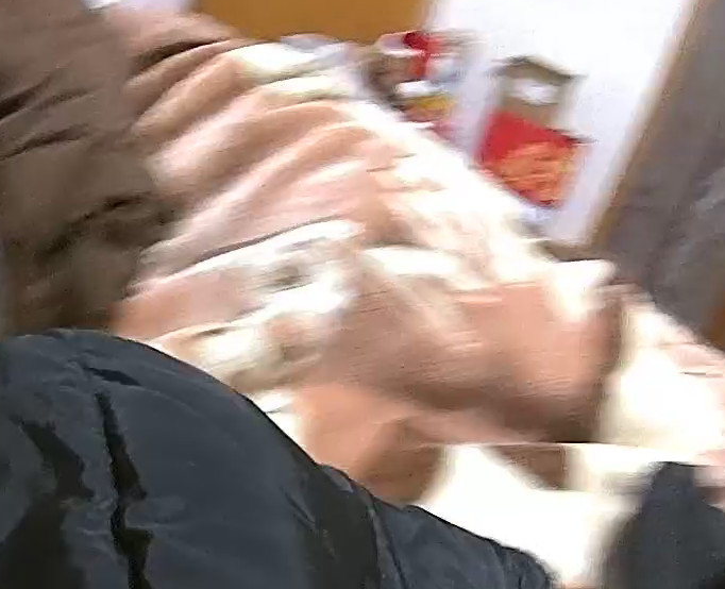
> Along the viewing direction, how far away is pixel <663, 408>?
around 64.9 centimetres
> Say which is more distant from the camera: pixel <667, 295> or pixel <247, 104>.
pixel <667, 295>
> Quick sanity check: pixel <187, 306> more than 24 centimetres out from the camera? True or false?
true
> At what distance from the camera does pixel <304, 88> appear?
around 74.2 centimetres
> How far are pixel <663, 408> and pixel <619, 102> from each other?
around 226.5 centimetres
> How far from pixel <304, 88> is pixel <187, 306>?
around 33.0 centimetres
